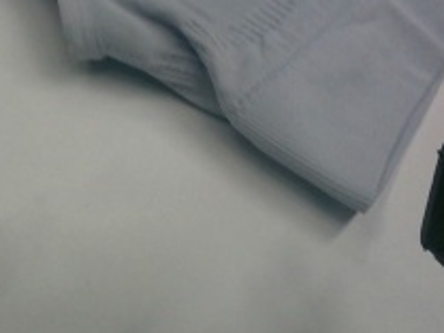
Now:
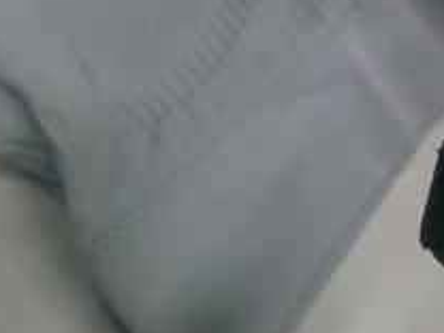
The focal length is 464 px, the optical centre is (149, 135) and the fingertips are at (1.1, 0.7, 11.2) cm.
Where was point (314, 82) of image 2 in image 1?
[363, 14]
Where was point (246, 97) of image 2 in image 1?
[317, 23]
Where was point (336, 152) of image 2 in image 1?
[391, 60]
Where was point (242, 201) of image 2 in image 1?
[333, 83]
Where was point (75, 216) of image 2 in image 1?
[222, 88]
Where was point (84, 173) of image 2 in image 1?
[224, 61]
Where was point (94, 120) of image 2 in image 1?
[220, 34]
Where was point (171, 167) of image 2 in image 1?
[280, 59]
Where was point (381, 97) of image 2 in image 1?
[414, 24]
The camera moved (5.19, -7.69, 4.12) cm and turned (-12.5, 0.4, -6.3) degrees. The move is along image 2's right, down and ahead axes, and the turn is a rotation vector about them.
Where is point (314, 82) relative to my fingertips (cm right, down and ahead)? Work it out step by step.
In image 1: (363, 14)
Lens distortion: small
Corrected for the turn = (363, 14) rotated by (12.5, -0.4, 6.3) degrees = (395, -75)
Parallax in y = -75 - 82 = -157 px
Pixels from centre = -75 - 135 = -210 px
Depth = (focal length * move down - pixels from centre * move ahead) / parallax = (464 * (-7.69) - (-210) * 4.12) / (-157) = (-3568.16 - (-865.2)) / (-157) = -2702.96 / (-157) = 17.2 cm
Right of the camera = (x - centre x) * depth / focal length = (314 - 149) * 17.2 / 464 = 6.1 cm
Down from the camera = (y - centre y) * depth / focal length = (82 - 135) * 17.2 / 464 = -2.0 cm
From the fingertips = (right, down, depth) - fingertips = (6.1, -2.0, 17.2) - (1.1, 0.7, 11.2) = (5.0, -2.7, 6.0) cm
If I closed now, would that point be between the fingertips? no
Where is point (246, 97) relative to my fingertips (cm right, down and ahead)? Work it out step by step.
In image 1: (317, 23)
Lens distortion: small
Corrected for the turn = (317, 23) rotated by (12.5, -0.4, 6.3) degrees = (344, -70)
Parallax in y = -70 - 97 = -167 px
Pixels from centre = -70 - 135 = -205 px
Depth = (focal length * move down - pixels from centre * move ahead) / parallax = (464 * (-7.69) - (-205) * 4.12) / (-167) = (-3568.16 - (-844.6)) / (-167) = -2723.56 / (-167) = 16.3 cm
Right of the camera = (x - centre x) * depth / focal length = (246 - 149) * 16.3 / 464 = 3.4 cm
Down from the camera = (y - centre y) * depth / focal length = (97 - 135) * 16.3 / 464 = -1.3 cm
From the fingertips = (right, down, depth) - fingertips = (3.4, -1.3, 16.3) - (1.1, 0.7, 11.2) = (2.3, -2.0, 5.1) cm
If I closed now, would that point be between the fingertips? no
